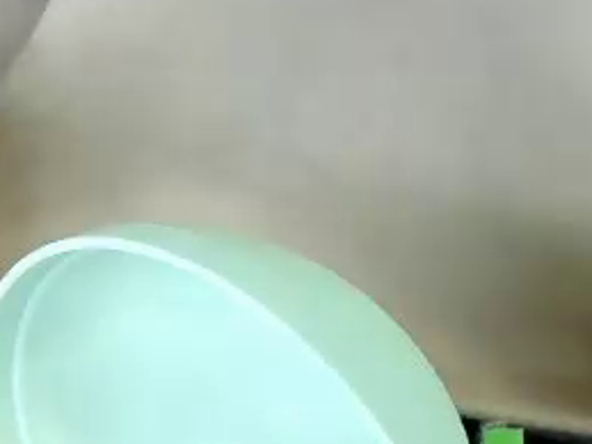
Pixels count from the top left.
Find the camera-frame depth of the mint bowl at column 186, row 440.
6.4 in

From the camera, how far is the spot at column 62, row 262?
5.8 in

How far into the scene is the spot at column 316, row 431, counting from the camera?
5.8 in

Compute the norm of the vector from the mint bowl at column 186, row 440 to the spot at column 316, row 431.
1.2 in

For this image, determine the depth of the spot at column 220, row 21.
17.3 in

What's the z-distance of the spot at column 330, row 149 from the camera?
16.5 in

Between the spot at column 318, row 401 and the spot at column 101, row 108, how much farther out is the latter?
12.8 in

